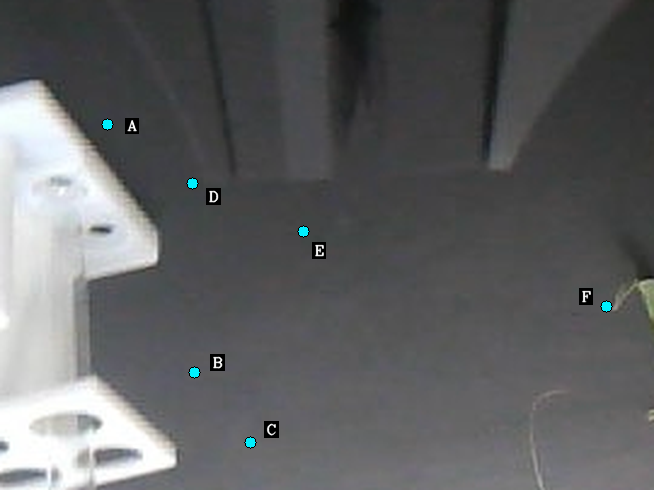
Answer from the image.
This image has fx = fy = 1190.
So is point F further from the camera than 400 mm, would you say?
yes
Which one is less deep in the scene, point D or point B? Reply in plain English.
Between point B and point D, the nearer to the camera turns out to be point D.
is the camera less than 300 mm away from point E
no
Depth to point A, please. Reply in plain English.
Point A appears at a camera distance of 408 mm.
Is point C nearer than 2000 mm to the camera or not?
yes
